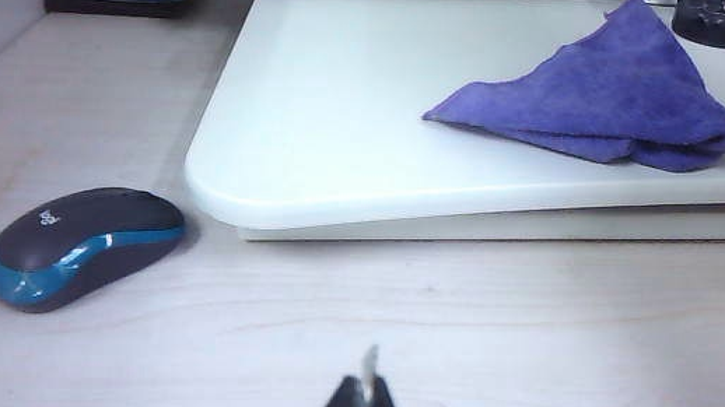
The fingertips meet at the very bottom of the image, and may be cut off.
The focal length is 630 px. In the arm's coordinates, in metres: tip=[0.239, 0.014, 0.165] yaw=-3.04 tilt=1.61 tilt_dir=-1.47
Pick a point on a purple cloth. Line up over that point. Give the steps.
Purple cloth: at (599, 94)
Spot straight below the gripper: below the picture
Offset right in the picture ≈ 0.110 m
Offset up in the picture ≈ 0.277 m
Picture right, in the arm's axes = (cos(yaw), sin(yaw)) = (cos(-3.04), sin(-3.04)) = (-0.995, -0.101)
Picture up, in the arm's axes = (-sin(yaw), cos(yaw)) = (0.101, -0.995)
Move = offset right · picture right + offset up · picture up = 0.110 · (-0.995, -0.101) + 0.277 · (0.101, -0.995) = (-0.081, -0.287) m
New position = tip + move = (0.239, 0.014) + (-0.081, -0.287) = (0.158, -0.273) m
Distance to move = √((-0.081)² + (-0.287)²) = 0.298 m
Lined up already (within 0.02 m)? 0.298 ≥ 0.02, so no
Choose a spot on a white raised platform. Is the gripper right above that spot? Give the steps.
White raised platform: at (335, 171)
Spot straight below the gripper: below the picture
Offset right in the picture ≈ -0.037 m
Offset up in the picture ≈ 0.229 m
Picture right, in the arm's axes = (cos(yaw), sin(yaw)) = (cos(-3.04), sin(-3.04)) = (-0.995, -0.101)
Picture up, in the arm's axes = (-sin(yaw), cos(yaw)) = (0.101, -0.995)
Move = offset right · picture right + offset up · picture up = -0.037 · (-0.995, -0.101) + 0.229 · (0.101, -0.995) = (0.060, -0.224) m
New position = tip + move = (0.239, 0.014) + (0.060, -0.224) = (0.299, -0.210) m
Distance to move = √(0.060² + (-0.224)²) = 0.232 m
Lined up (within 0.02 m)? 0.232 ≥ 0.02, so no
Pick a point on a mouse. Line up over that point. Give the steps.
Mouse: at (74, 245)
Spot straight below the gripper: below the picture
Offset right in the picture ≈ -0.157 m
Offset up in the picture ≈ 0.186 m
Picture right, in the arm's axes = (cos(yaw), sin(yaw)) = (cos(-3.04), sin(-3.04)) = (-0.995, -0.101)
Picture up, in the arm's axes = (-sin(yaw), cos(yaw)) = (0.101, -0.995)
Move = offset right · picture right + offset up · picture up = -0.157 · (-0.995, -0.101) + 0.186 · (0.101, -0.995) = (0.175, -0.169) m
New position = tip + move = (0.239, 0.014) + (0.175, -0.169) = (0.414, -0.155) m
Distance to move = √(0.175² + (-0.169)²) = 0.243 m
Lined up already (within 0.02 m)? 0.243 ≥ 0.02, so no
